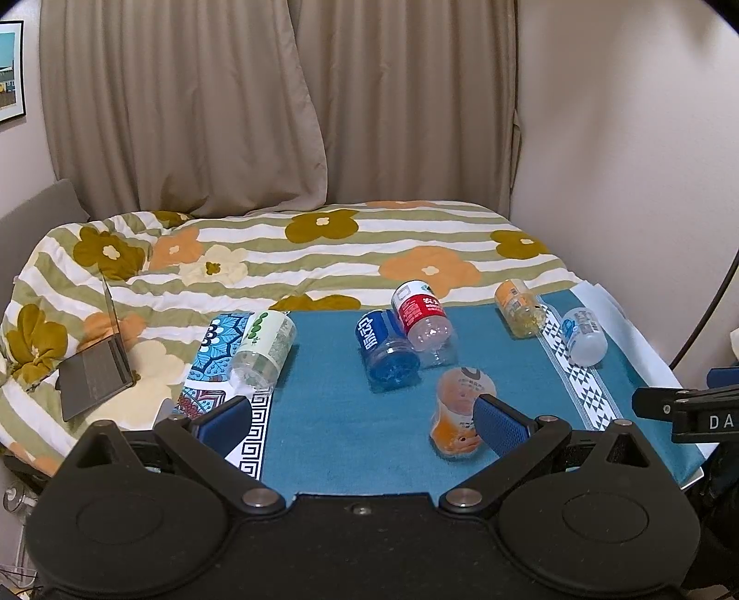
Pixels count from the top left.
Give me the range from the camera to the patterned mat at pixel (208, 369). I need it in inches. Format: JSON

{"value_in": 17.6}

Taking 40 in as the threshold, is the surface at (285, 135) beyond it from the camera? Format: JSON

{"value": true}

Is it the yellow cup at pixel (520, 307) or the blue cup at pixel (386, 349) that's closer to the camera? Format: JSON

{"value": "blue cup"}

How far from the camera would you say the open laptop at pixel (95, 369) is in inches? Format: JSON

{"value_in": 26.5}

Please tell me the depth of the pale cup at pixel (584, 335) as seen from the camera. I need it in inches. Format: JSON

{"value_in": 16.0}

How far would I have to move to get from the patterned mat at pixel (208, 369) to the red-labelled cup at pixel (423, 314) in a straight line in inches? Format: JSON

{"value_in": 12.0}

